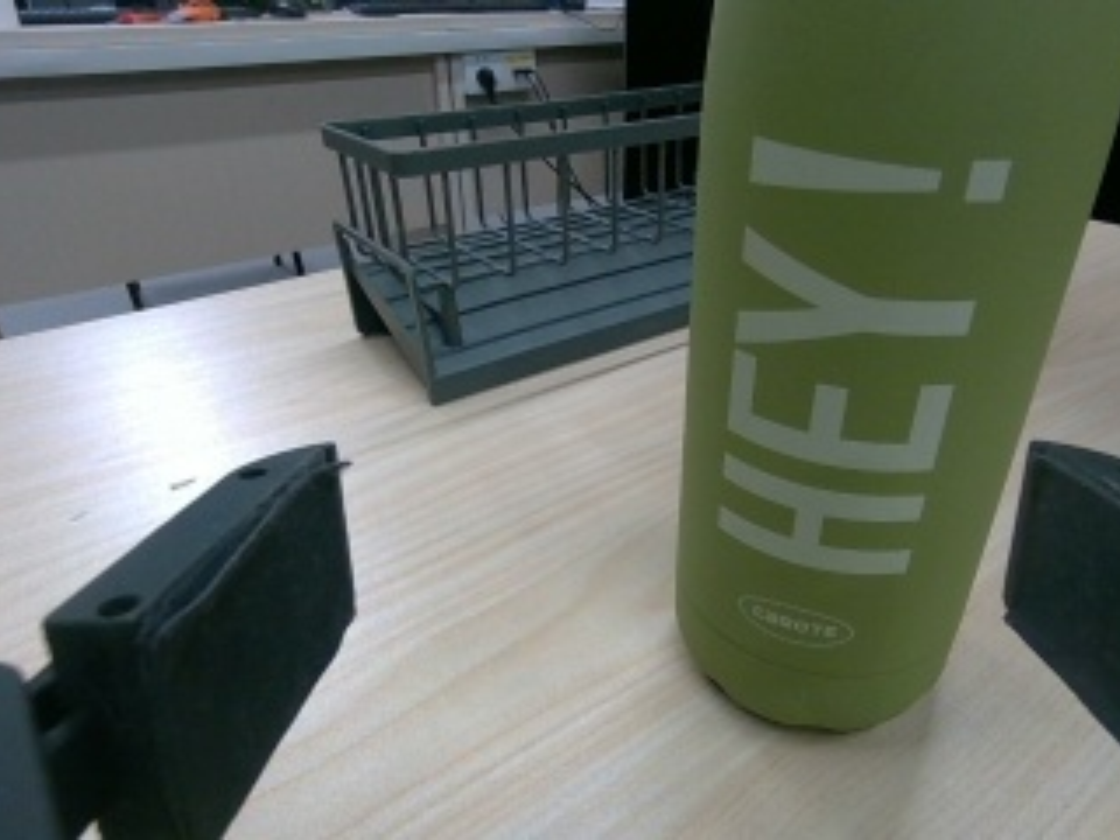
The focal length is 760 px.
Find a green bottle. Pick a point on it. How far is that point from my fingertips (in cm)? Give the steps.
Where the fingertips would meet: pixel (683, 470), depth ≈ 11.4 cm
Green bottle: pixel (894, 351), depth ≈ 12.4 cm
Forward = object depth - fingertip depth = 12.4 - 11.4 = 1.0 cm
Right of the fingertips ≈ 3.5 cm
Down from the fingertips ≈ -1.9 cm
Total distance = √(forward² + right² + down²) = √(1.0² + 3.5² + (-1.9)²) = 4.1 cm
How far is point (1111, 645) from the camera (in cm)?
7.9
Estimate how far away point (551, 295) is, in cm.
36.8
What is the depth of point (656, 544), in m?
0.242
